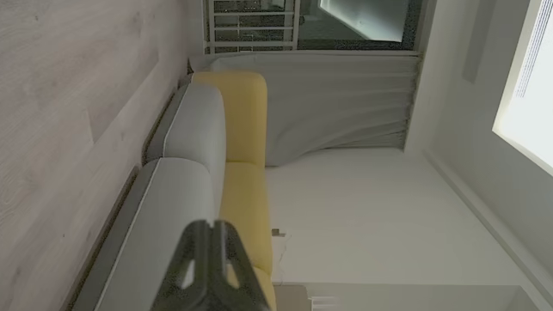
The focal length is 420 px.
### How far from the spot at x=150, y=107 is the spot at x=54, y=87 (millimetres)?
roughly 1108 millimetres

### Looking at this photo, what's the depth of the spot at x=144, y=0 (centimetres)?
roughly 206.5 centimetres

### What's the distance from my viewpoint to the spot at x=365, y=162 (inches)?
roughly 162.3 inches

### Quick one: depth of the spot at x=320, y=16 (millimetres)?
roughly 4081 millimetres

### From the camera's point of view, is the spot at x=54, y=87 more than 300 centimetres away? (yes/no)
no

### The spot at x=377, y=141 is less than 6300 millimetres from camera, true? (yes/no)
yes

